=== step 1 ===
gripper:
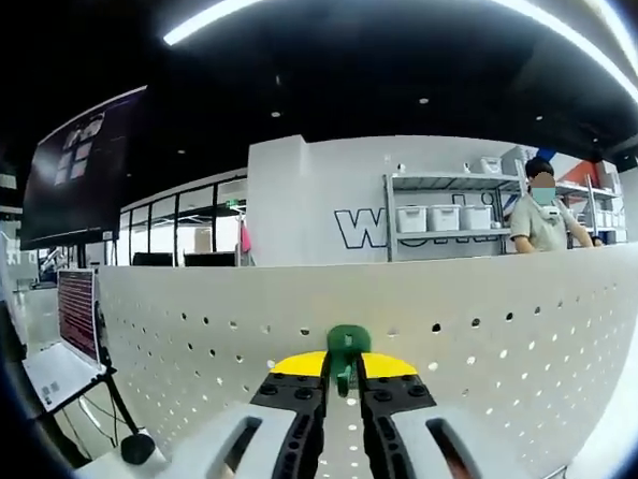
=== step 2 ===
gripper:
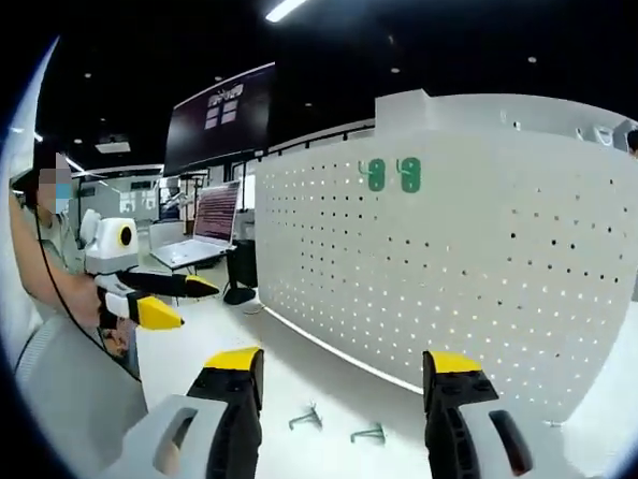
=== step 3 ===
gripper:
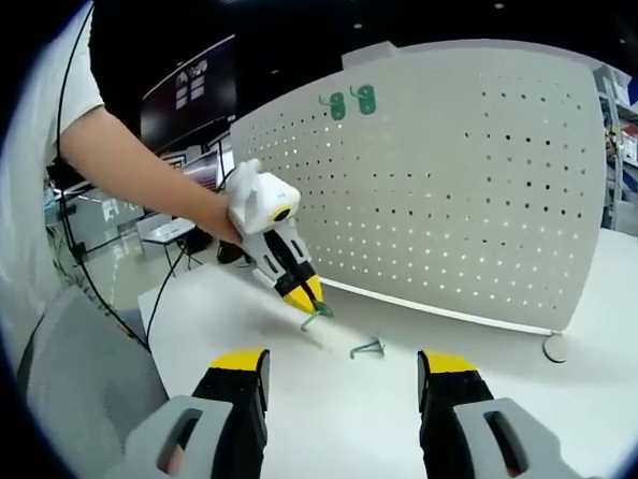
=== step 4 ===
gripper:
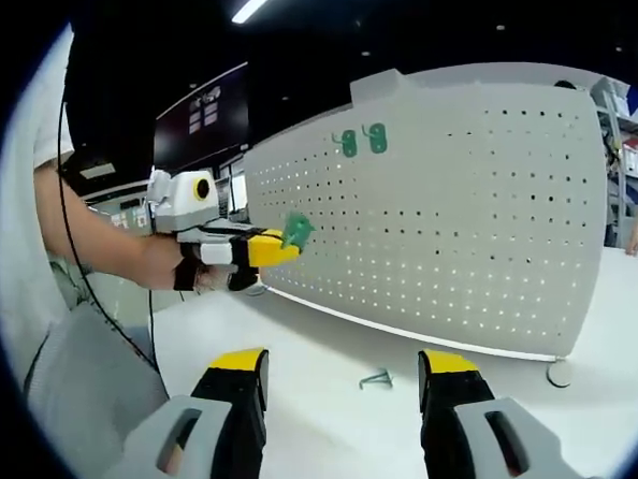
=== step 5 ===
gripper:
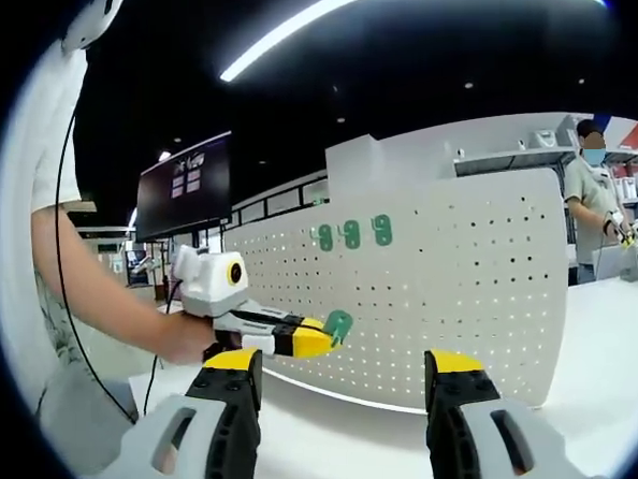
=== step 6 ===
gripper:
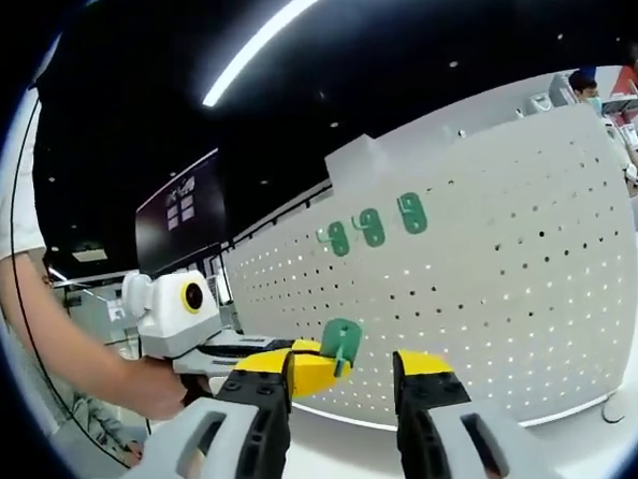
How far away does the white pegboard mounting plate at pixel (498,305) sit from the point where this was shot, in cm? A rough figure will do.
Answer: 17
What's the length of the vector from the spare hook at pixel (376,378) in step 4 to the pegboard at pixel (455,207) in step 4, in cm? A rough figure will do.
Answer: 25
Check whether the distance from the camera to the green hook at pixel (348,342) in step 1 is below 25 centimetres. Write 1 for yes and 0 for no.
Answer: 1
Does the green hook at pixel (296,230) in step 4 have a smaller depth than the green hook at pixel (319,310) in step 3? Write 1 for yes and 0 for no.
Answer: 1
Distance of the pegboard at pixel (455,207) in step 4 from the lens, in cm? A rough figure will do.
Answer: 25
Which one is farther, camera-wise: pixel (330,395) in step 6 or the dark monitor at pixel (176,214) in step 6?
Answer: dark monitor at pixel (176,214) in step 6
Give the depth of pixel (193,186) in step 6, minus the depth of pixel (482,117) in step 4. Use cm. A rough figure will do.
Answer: 52
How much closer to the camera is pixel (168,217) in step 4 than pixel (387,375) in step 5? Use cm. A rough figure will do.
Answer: 11
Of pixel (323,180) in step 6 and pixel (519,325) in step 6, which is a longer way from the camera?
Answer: pixel (323,180) in step 6
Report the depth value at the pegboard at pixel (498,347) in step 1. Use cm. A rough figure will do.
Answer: 10
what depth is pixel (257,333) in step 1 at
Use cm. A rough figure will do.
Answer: 13
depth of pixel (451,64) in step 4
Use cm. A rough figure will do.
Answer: 180
